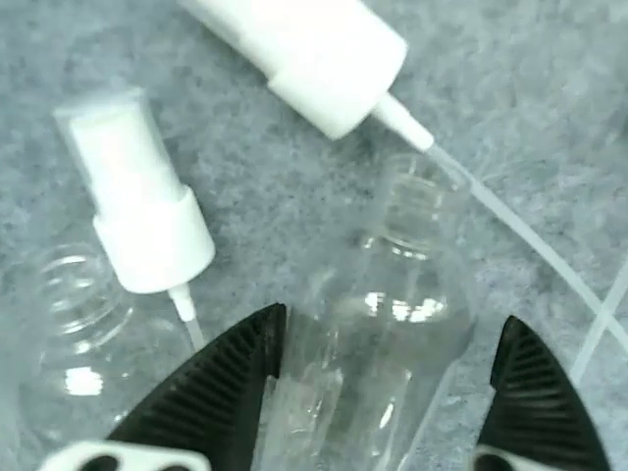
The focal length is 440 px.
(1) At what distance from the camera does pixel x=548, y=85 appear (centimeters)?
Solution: It's 9.9 cm away.
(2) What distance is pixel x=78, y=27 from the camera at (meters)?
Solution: Approximately 0.091 m.
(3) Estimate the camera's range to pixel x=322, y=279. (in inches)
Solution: I'd estimate 4.9 in.
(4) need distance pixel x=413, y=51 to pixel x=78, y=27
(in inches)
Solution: The distance is about 2.8 in.
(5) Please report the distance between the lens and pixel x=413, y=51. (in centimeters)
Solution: Around 9.5 cm.
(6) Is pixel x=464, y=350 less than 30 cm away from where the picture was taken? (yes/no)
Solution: Yes.
